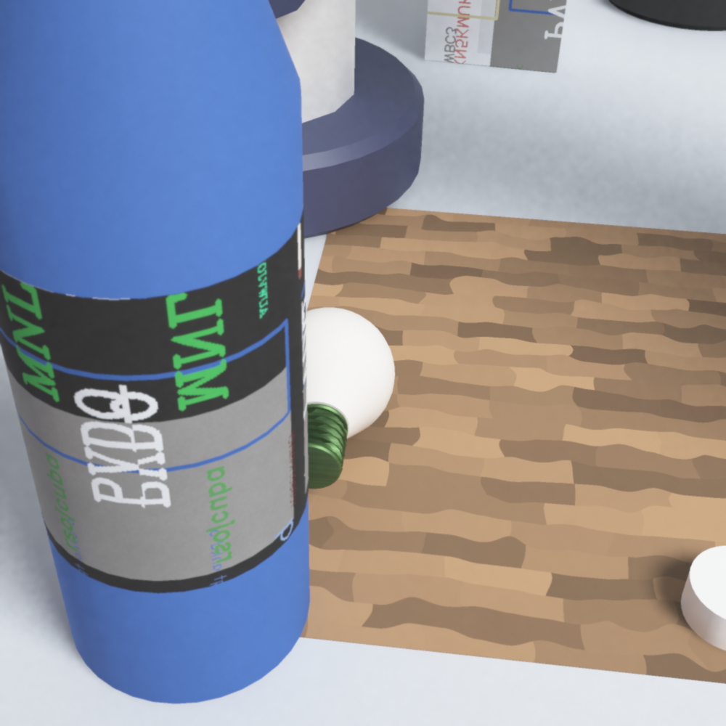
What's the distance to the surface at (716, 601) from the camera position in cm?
about 26.0 centimeters

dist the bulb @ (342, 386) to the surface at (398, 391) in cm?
about 4.7 centimeters

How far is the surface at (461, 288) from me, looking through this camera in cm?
about 38.1 centimeters

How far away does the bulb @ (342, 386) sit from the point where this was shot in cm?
about 29.2 centimeters

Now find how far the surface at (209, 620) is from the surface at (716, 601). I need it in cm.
about 12.3 centimeters

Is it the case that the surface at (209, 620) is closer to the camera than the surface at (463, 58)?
yes

